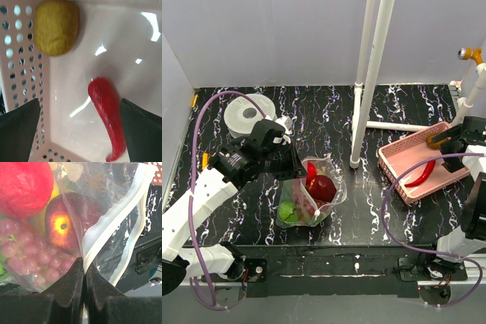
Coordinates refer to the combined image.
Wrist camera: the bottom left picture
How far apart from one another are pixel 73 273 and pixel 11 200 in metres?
0.117

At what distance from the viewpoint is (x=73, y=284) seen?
3.62 inches

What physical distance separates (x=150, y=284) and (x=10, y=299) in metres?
0.615

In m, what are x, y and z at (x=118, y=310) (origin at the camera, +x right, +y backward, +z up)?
(0.006, -0.032, -0.012)

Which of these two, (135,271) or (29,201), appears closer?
(29,201)

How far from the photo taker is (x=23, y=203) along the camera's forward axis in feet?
0.625

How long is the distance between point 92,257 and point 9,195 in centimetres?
11.7

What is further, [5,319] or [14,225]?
[14,225]

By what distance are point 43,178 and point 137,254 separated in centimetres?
38.8

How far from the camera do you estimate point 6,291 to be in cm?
36.1

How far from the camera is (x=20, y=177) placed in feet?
0.597

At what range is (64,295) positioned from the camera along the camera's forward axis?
0.258 ft

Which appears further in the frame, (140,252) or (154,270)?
(154,270)

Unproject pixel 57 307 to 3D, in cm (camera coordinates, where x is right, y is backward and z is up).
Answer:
(-0.5, -4.1, -1.4)

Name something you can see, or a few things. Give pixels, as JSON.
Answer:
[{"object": "zip-top bag", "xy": [111, 189]}]

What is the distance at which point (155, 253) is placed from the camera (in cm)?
54.6

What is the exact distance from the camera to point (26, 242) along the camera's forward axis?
21.2cm

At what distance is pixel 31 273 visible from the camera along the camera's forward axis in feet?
0.704
